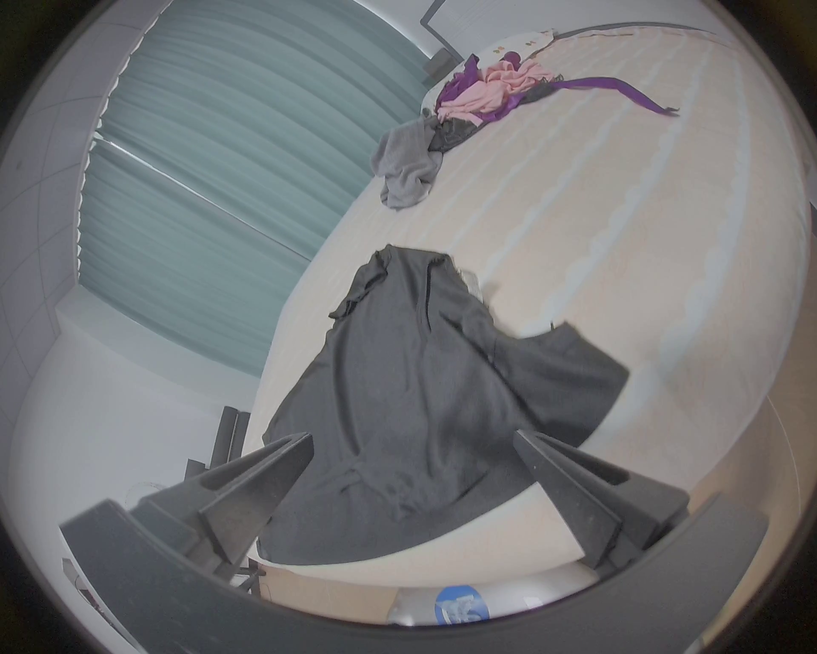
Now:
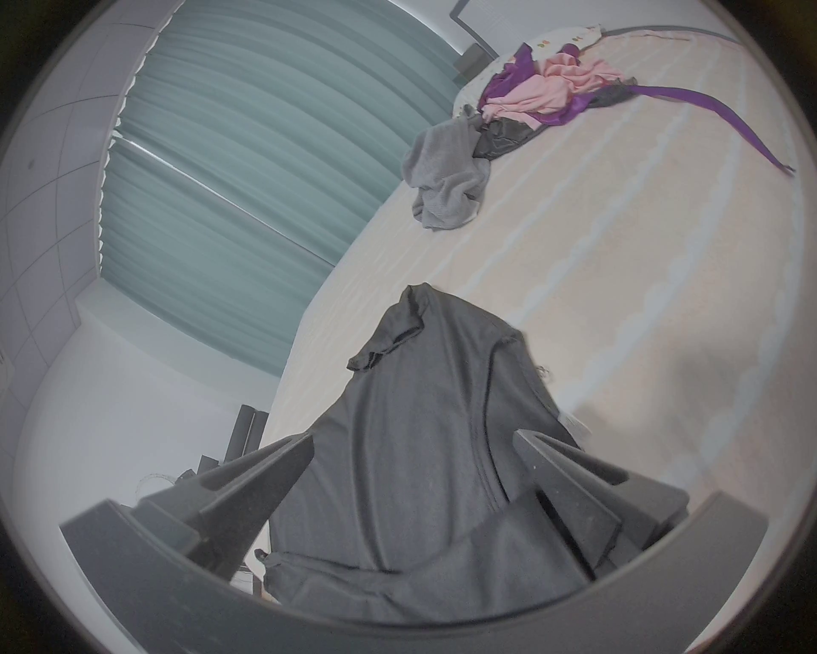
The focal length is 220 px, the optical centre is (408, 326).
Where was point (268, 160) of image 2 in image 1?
[246, 160]
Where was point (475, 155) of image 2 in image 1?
[430, 149]
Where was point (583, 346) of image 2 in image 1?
[486, 253]
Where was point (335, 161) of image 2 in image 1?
[310, 160]
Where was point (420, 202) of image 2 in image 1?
[386, 189]
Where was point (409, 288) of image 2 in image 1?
[376, 252]
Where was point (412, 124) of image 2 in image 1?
[383, 124]
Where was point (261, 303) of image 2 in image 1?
[239, 302]
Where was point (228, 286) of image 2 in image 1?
[206, 286]
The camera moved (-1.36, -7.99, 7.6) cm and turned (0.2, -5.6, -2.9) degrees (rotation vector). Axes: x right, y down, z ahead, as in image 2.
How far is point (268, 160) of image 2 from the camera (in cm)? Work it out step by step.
Same point in image 1: (246, 160)
Lens distortion: too large to triangulate
Depth: about 106.9 cm
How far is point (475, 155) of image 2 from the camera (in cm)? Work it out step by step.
Same point in image 1: (430, 149)
Lens distortion: too large to triangulate
Depth: about 34.2 cm
